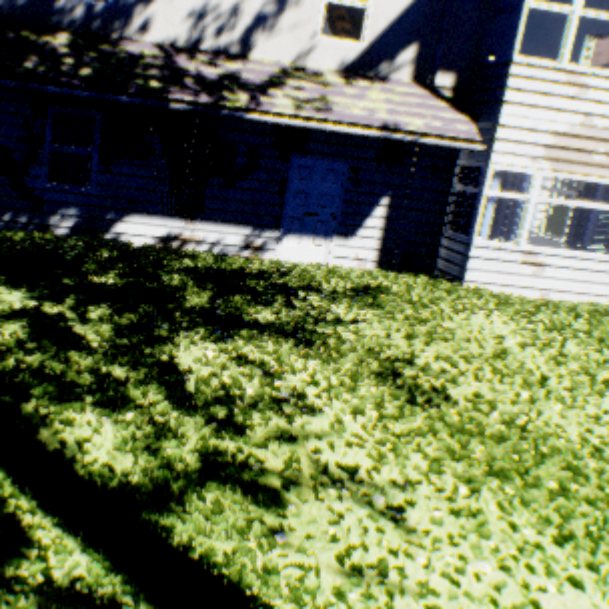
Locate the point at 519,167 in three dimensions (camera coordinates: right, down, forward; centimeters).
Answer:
(402, -271, 1325)

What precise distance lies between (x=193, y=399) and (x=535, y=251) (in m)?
9.16

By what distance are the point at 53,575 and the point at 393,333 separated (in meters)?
7.14

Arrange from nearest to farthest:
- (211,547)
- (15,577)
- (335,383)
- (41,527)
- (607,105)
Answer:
1. (15,577)
2. (41,527)
3. (211,547)
4. (335,383)
5. (607,105)

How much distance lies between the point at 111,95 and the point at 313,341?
537 centimetres

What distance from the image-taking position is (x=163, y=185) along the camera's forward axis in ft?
40.6

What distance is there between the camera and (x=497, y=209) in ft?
45.5

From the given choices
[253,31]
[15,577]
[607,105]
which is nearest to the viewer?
[15,577]

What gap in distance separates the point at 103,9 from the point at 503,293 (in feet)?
31.3

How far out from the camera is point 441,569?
5.64 m

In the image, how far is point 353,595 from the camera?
199 inches

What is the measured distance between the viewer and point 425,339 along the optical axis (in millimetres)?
10674

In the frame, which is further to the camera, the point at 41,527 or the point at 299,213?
the point at 299,213

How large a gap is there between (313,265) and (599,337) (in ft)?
17.3

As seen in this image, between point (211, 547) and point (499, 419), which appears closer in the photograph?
point (211, 547)

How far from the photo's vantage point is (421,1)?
1293 cm

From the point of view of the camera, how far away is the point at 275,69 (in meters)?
12.2

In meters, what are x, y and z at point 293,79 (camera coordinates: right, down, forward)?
(-0.25, -4.34, 12.18)

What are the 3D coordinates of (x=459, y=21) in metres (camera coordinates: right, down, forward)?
(3.01, -5.72, 13.27)

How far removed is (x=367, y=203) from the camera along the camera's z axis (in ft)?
45.2

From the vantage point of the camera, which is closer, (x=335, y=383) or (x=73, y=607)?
(x=73, y=607)

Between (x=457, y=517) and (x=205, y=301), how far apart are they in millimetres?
5000

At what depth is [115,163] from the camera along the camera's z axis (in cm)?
1201
